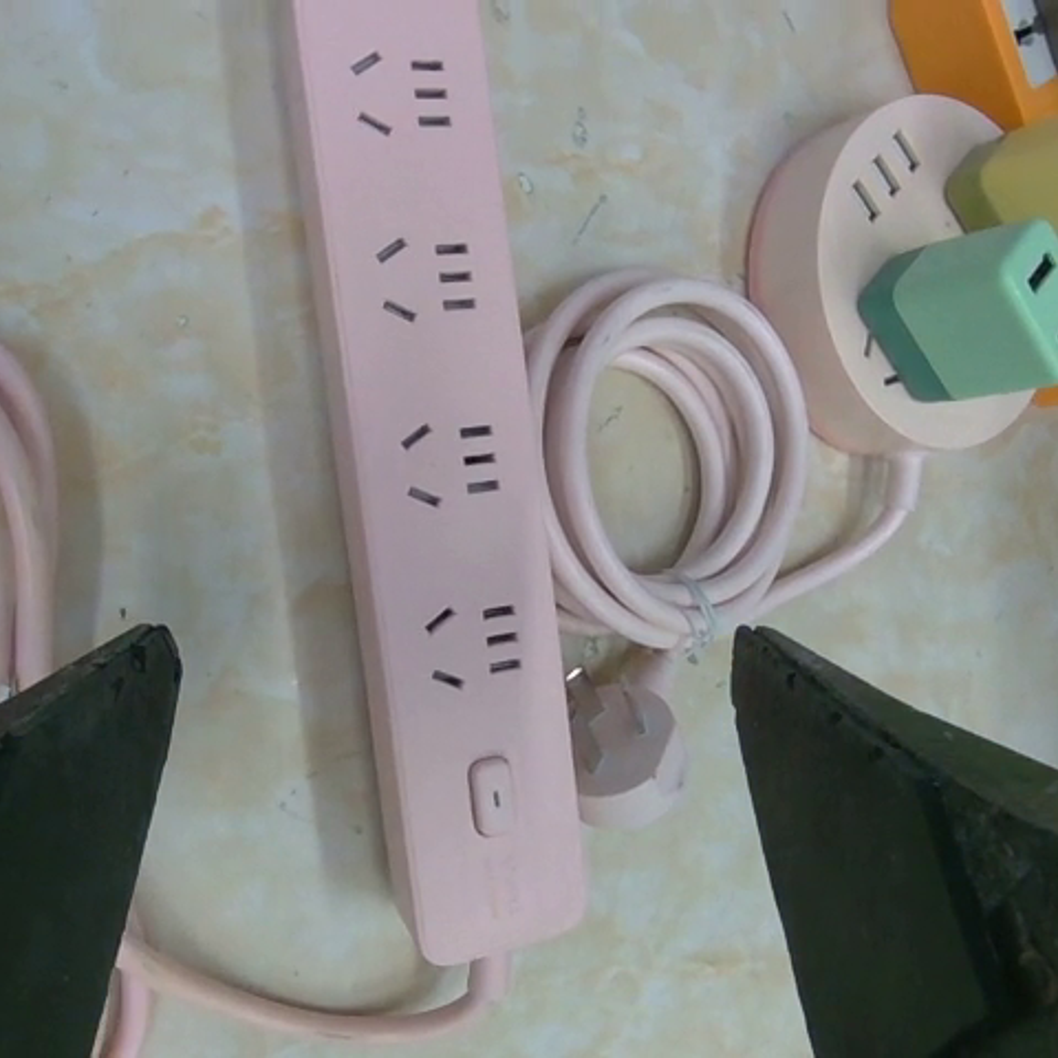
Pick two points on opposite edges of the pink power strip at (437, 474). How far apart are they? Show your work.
Physical size ~ 4.6 cm
Edge pixels: (341, 487), (538, 461)
Size in pixels = sqrt((538 - 341)**2 + (487 - 461)**2) = 199 px
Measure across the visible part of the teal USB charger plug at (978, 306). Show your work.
Physical size ~ 4.3 cm
Edge pixels: (961, 238), (1001, 394)
Size in pixels = sqrt((1001 - 961)**2 + (394 - 238)**2) = 161 px
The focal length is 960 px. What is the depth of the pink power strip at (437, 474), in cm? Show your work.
Distance from the camera = focal length * physical size / size in pixels = 960 * 4.6 / 199 = 22.2 cm
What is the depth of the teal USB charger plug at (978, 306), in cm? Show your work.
Distance from the camera = focal length * physical size / size in pixels = 960 * 4.3 / 161 = 25.6 cm
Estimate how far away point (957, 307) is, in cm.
24.7
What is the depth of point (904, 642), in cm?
32.4
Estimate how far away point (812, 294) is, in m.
0.269
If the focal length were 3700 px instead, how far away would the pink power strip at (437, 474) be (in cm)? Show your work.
Distance from the camera = focal length * physical size / size in pixels = 3700 * 4.6 / 199 = 85.5 cm
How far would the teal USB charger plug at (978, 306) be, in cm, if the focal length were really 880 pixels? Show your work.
Distance from the camera = focal length * physical size / size in pixels = 880 * 4.3 / 161 = 23.5 cm
